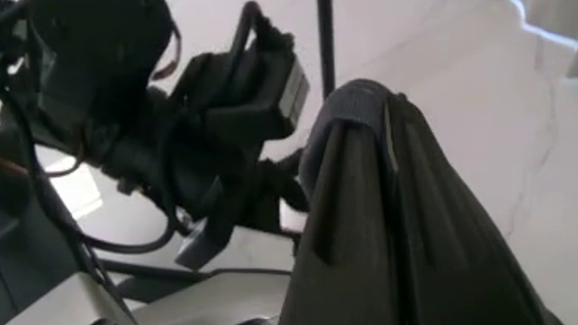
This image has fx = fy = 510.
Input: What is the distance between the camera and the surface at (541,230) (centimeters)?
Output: 94.2 cm.
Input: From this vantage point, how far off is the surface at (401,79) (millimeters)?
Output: 1178 mm.
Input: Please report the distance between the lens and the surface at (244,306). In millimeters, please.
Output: 679 mm.
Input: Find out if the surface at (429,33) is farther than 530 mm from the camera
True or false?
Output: True.
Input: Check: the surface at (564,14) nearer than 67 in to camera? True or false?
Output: True.
